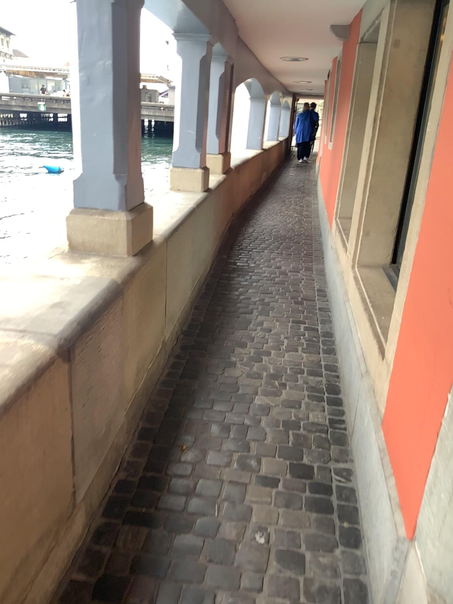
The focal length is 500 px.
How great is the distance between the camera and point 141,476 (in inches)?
75.7

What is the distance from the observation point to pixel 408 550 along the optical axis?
1.20 metres

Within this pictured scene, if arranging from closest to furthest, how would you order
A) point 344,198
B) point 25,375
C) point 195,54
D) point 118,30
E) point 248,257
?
point 25,375 < point 118,30 < point 195,54 < point 344,198 < point 248,257

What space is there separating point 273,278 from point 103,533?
280cm

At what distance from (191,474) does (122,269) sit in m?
0.84

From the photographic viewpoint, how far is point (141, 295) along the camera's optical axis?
225cm

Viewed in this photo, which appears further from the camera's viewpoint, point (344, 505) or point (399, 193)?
point (399, 193)

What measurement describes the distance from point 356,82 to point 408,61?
165 cm

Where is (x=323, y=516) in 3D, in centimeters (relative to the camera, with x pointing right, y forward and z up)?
(34, 176, -78)

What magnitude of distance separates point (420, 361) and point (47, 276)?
1276 mm

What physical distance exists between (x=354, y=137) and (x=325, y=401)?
2.39 m

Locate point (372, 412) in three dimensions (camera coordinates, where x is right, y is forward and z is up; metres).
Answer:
(0.51, 1.75, -0.41)

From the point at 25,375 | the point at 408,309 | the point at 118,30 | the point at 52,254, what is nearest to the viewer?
the point at 25,375

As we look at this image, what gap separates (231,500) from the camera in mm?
1818

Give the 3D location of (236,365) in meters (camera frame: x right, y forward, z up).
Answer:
(0.06, 2.79, -0.39)

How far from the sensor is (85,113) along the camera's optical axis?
6.45 feet

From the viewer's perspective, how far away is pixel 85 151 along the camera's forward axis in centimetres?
201

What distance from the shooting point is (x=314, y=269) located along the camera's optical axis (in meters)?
4.45

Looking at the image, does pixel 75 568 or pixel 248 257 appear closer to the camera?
pixel 75 568

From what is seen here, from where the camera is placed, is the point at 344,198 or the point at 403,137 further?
the point at 344,198

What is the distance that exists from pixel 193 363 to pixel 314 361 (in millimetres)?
690

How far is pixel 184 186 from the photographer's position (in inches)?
151

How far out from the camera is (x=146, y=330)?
240 cm
